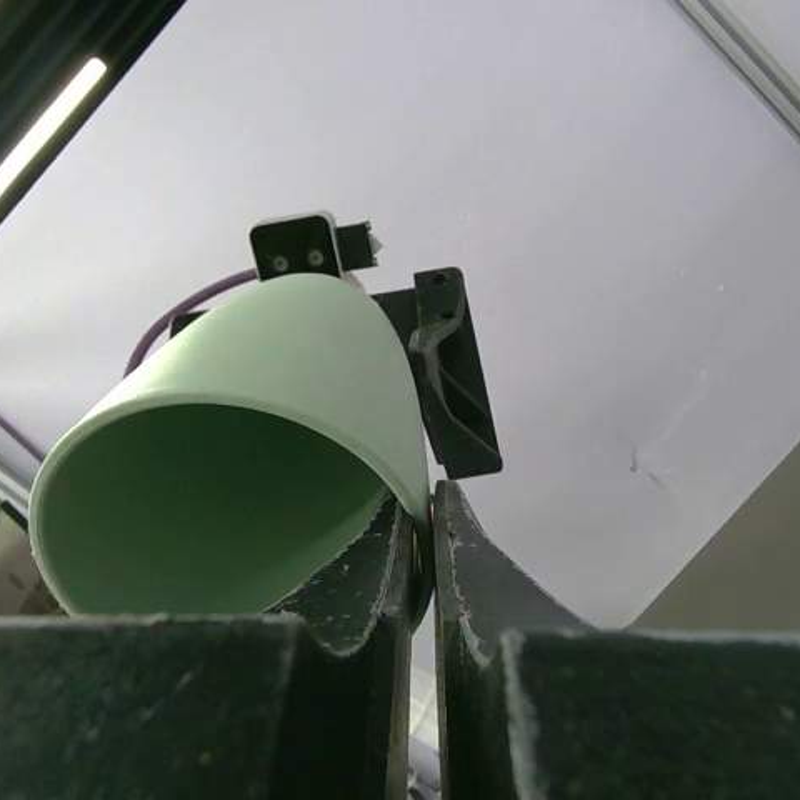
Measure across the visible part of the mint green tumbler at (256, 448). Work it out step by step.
Real span: about 8.8 cm
Endpoints: (34, 551), (411, 378)
Apparent span = sqrt((411 - 34)^2 + (551 - 378)^2) = 415 px
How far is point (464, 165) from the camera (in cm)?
81.9
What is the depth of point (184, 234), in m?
0.805
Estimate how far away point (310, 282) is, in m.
0.185
